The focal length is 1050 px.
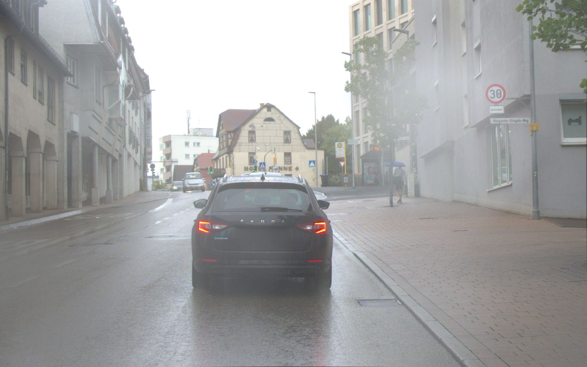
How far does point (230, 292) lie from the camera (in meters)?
12.1

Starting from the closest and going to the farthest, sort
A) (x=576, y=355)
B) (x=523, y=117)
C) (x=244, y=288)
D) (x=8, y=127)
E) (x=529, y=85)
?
1. (x=576, y=355)
2. (x=244, y=288)
3. (x=529, y=85)
4. (x=523, y=117)
5. (x=8, y=127)

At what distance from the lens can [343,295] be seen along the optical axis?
40.5ft

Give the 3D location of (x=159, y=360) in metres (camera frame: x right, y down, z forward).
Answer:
(-1.07, 1.46, 8.51)

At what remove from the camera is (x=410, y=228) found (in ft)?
90.8

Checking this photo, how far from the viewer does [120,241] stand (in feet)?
78.5

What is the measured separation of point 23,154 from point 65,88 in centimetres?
770

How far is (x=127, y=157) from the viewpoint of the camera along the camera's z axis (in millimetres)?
61104

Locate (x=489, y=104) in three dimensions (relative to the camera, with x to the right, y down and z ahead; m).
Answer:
(6.70, -2.53, 35.45)

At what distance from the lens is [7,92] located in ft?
116

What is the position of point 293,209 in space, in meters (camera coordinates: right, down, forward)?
(0.03, 0.34, 12.22)

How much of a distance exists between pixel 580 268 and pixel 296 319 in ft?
16.4

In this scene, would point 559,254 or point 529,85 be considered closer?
point 559,254

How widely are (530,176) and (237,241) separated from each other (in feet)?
68.0

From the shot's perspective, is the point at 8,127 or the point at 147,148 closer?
the point at 8,127

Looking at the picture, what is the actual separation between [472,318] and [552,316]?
31.3 inches

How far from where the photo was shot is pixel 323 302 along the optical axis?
12.1 m

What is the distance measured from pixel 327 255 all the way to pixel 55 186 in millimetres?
35857

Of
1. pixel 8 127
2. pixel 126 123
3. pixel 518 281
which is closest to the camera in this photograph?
pixel 518 281

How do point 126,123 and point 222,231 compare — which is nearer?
point 222,231

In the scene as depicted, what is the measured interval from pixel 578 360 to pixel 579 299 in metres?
3.61

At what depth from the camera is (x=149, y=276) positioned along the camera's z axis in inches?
602

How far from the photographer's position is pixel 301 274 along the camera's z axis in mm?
12073
